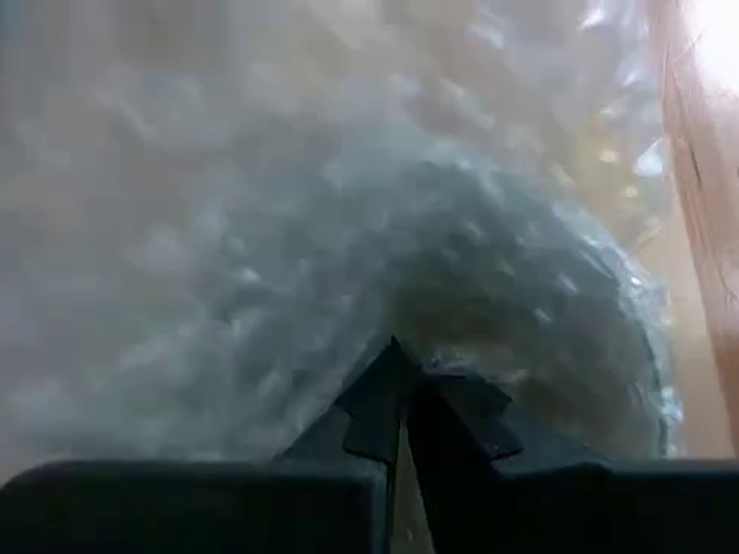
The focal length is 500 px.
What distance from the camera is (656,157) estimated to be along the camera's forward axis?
0.18 m

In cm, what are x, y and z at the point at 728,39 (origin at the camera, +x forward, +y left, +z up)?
(19.0, -13.7, 9.1)

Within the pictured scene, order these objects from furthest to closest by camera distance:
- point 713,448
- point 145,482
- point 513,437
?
point 713,448, point 513,437, point 145,482

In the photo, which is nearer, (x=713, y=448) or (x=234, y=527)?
(x=234, y=527)

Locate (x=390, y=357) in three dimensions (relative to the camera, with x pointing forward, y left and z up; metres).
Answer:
(0.090, -0.004, -0.015)

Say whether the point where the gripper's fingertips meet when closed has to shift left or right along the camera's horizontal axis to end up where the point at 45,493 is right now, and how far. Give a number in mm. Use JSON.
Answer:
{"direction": "left", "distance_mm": 33}

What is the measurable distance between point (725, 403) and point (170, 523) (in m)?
0.19

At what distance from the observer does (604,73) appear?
0.588ft

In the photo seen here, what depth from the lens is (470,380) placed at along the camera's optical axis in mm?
81

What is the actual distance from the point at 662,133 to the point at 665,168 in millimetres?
13

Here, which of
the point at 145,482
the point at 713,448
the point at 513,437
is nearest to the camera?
the point at 145,482

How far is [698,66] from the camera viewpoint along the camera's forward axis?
0.18 metres

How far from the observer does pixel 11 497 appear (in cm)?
3.5

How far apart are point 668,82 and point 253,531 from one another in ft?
0.69

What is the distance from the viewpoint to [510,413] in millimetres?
70

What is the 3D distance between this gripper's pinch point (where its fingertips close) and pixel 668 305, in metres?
0.11

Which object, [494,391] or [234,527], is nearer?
[234,527]

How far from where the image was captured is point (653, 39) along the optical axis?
0.18 metres

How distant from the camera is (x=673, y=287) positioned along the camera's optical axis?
0.558 ft

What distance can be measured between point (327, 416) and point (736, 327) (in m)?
0.17

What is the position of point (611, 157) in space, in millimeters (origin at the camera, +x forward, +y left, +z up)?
(174, -85, 42)

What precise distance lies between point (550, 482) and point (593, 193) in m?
0.15

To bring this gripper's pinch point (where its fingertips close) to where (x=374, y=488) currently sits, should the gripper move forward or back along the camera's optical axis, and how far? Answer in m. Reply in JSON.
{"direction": "back", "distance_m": 0.074}

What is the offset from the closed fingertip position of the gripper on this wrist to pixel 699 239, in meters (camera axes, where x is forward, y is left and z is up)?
(0.065, -0.106, 0.032)

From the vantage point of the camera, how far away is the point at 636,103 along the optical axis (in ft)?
0.59

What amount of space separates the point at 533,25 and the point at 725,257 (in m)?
0.11

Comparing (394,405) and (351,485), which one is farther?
(394,405)
